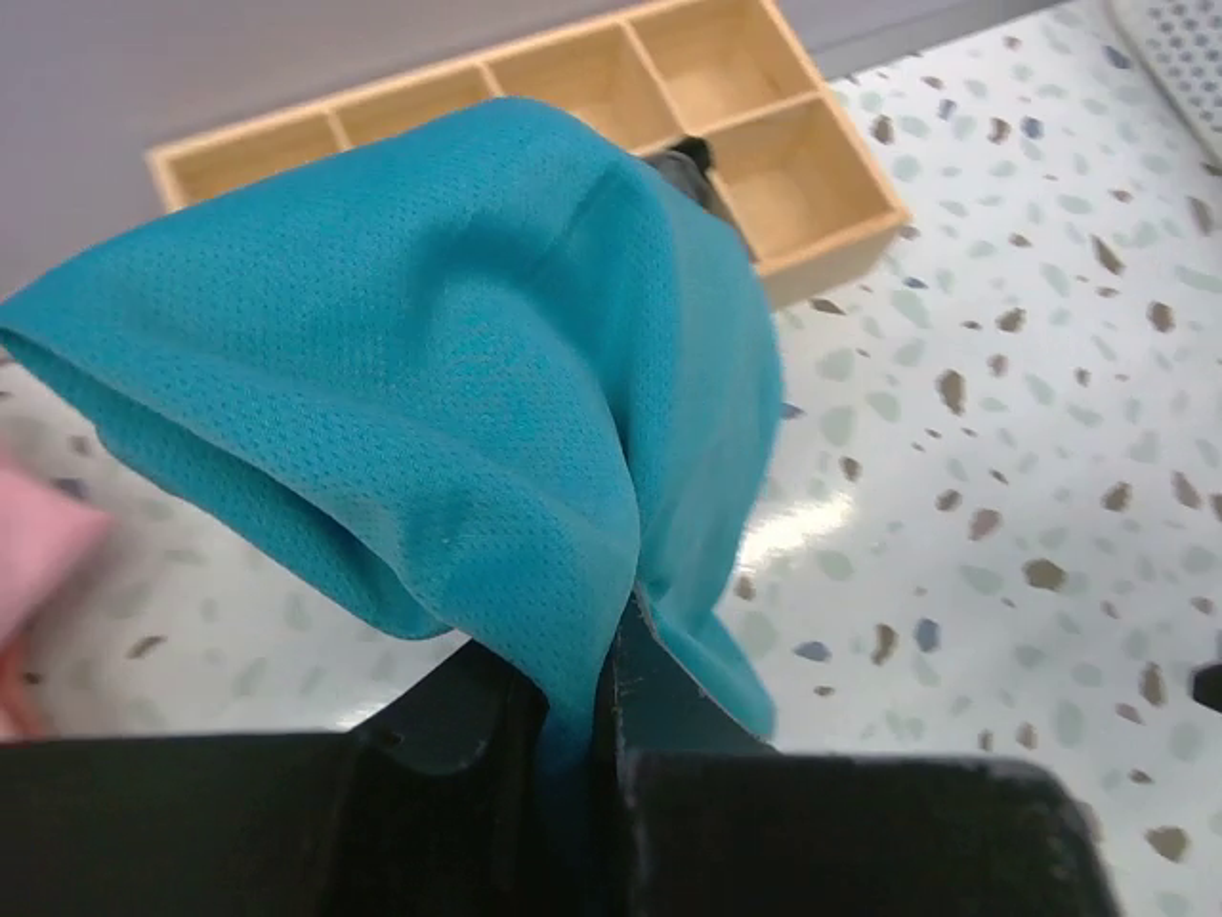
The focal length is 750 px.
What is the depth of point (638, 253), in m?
0.121
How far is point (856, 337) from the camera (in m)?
0.391
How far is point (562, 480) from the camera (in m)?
0.101
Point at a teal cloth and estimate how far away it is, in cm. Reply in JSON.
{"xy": [455, 362], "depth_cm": 10.1}
